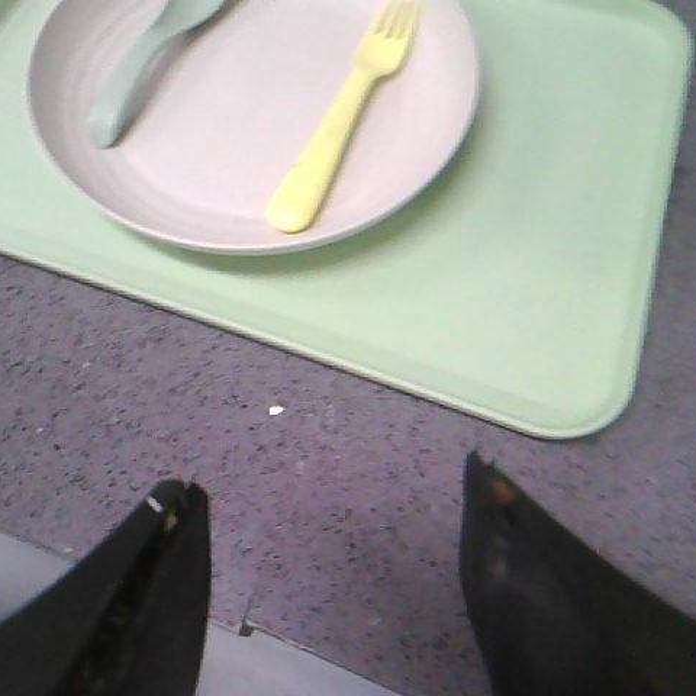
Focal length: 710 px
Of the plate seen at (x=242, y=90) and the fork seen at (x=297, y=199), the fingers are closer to the fork.
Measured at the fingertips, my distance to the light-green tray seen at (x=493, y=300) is 231 millimetres.
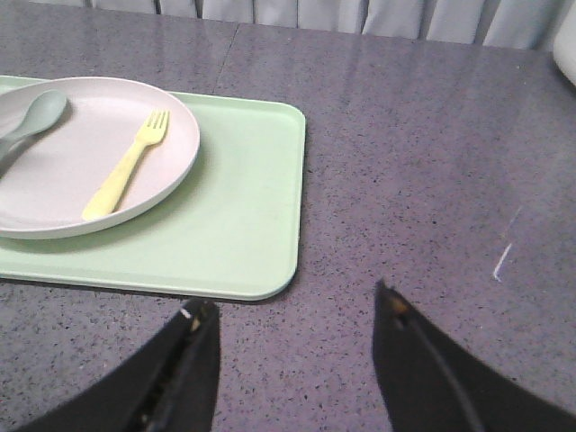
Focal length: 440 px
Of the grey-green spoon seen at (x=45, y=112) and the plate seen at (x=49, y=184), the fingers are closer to the plate.
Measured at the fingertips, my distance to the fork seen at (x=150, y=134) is 384 millimetres.
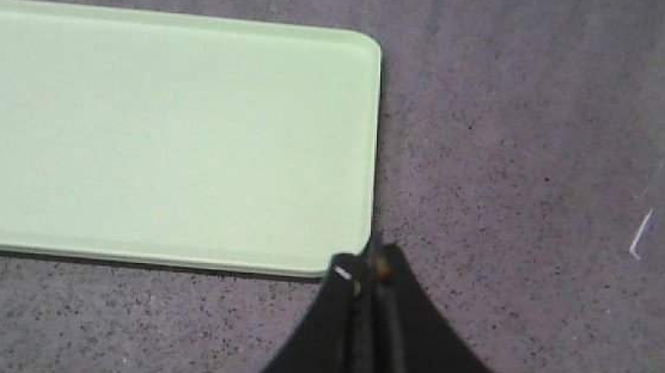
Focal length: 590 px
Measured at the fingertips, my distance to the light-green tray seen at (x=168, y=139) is 329 millimetres.
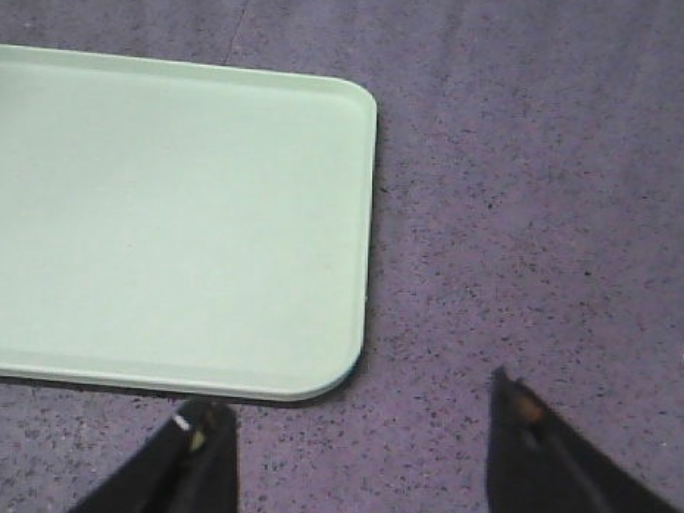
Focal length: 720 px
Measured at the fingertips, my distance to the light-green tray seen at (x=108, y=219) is 314 millimetres.
